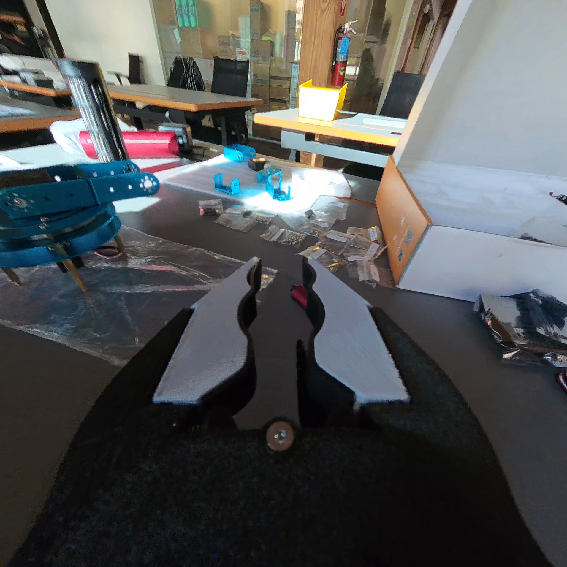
depth at the spot at x=258, y=125 - 4.142 meters.
closest between the spot at x=365, y=130 and the spot at x=203, y=390 - The spot at x=203, y=390.
depth reading for the spot at x=398, y=105 - 1.639 meters.
real distance the spot at x=138, y=126 to the spot at x=203, y=390 - 2.849 meters.
camera depth of the spot at x=281, y=557 - 0.037 meters.
the spot at x=187, y=458 vs the spot at x=138, y=126 nearer camera - The spot at x=187, y=458.
